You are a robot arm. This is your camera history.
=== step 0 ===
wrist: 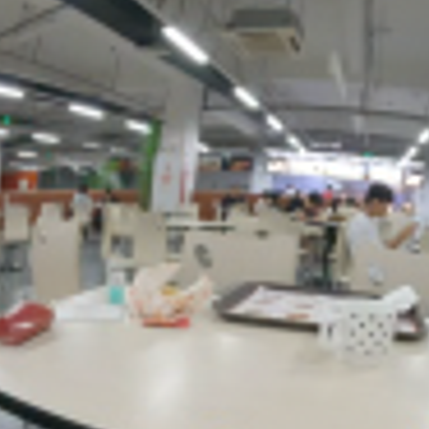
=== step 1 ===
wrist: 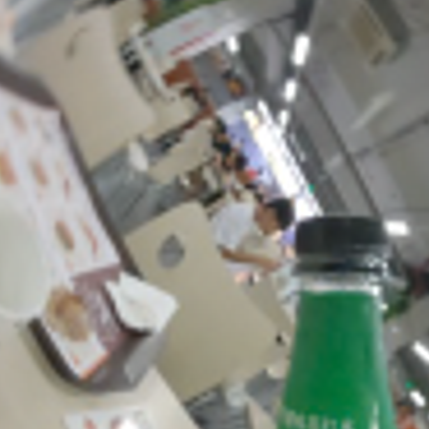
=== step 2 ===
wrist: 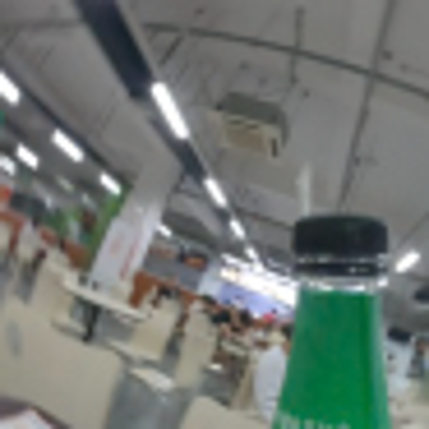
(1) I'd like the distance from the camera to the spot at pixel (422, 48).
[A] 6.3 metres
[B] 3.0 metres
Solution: B
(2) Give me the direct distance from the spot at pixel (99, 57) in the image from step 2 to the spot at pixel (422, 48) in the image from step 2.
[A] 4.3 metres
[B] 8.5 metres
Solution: A
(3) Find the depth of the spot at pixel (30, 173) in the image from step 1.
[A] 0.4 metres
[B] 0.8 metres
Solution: A
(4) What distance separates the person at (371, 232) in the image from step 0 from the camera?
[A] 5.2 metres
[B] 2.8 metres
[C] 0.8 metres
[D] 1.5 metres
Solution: B
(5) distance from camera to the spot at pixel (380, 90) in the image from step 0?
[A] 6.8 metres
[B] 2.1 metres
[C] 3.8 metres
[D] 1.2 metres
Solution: A
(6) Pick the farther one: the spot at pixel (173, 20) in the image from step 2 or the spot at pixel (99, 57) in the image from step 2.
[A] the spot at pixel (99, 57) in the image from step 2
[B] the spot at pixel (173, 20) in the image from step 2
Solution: A
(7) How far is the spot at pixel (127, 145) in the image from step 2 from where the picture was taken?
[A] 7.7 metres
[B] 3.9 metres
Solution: A
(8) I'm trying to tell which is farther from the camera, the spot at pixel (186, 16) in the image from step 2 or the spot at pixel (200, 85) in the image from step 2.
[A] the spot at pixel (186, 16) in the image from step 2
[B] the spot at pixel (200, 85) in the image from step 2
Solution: B
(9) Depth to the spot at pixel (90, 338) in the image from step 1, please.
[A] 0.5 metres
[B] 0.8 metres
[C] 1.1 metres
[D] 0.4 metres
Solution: D
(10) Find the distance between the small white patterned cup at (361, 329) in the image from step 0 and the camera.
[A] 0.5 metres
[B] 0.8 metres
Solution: A
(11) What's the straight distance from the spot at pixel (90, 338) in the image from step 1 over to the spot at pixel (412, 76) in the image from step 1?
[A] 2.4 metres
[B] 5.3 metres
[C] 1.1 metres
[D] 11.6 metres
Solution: B
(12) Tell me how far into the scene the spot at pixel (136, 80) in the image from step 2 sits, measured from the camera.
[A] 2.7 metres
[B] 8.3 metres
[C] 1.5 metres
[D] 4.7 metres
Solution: D
